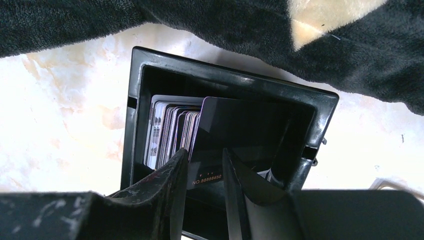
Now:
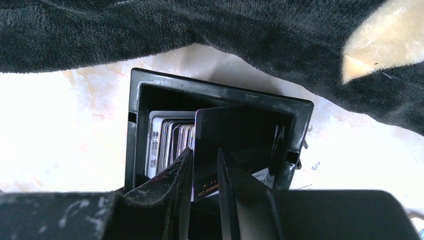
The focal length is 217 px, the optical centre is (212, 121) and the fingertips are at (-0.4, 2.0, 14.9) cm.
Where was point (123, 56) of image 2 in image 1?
[67, 39]
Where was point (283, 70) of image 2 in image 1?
[235, 42]
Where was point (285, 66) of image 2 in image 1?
[236, 37]
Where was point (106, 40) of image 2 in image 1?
[44, 21]
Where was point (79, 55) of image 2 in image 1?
[15, 39]
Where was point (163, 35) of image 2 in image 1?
[106, 13]
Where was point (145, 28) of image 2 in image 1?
[85, 7]
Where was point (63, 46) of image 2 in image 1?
out of view
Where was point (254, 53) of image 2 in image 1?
[203, 26]
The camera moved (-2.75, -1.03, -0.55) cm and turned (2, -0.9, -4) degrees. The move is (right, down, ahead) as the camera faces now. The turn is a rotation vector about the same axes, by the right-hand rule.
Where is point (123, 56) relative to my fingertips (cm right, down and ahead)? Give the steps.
Match in image 1: (67, 39)
Lens distortion: small
Corrected for the turn = (67, 39) rotated by (-2, 0.9, 4) degrees = (79, 39)
Parallax in x = 79 - 123 = -44 px
Pixels from centre = 79 - 212 = -133 px
Depth = (focal length * move right - pixels from centre * move ahead) / parallax = (217 * (-2.75) - (-133) * (-0.55)) / (-44) = (-596.75 - 73.15) / (-44) = -669.9 / (-44) = 15.2 cm
Right of the camera = (x - centre x) * depth / focal length = (123 - 212) * 15.2 / 217 = -6.2 cm
Down from the camera = (y - centre y) * depth / focal length = (56 - 121) * 15.2 / 217 = -4.6 cm
From the fingertips = (right, down, depth) - fingertips = (-6.2, -4.6, 15.2) - (-0.4, 2.0, 14.9) = (-5.8, -6.6, 0.3) cm
Between the fingers? no
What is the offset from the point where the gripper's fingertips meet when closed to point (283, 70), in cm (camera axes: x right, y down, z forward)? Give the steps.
Match in image 1: (235, 42)
Lens distortion: small
Corrected for the turn = (235, 42) rotated by (-2, 0.9, 4) degrees = (243, 52)
Parallax in x = 243 - 283 = -40 px
Pixels from centre = 243 - 212 = 31 px
Depth = (focal length * move right - pixels from centre * move ahead) / parallax = (217 * (-2.75) - 31 * (-0.55)) / (-40) = (-596.75 - (-17.05)) / (-40) = -579.7 / (-40) = 14.5 cm
Right of the camera = (x - centre x) * depth / focal length = (283 - 212) * 14.5 / 217 = 4.7 cm
Down from the camera = (y - centre y) * depth / focal length = (70 - 121) * 14.5 / 217 = -3.4 cm
From the fingertips = (right, down, depth) - fingertips = (4.7, -3.4, 14.5) - (-0.4, 2.0, 14.9) = (5.1, -5.4, -0.4) cm
Between the fingers? no
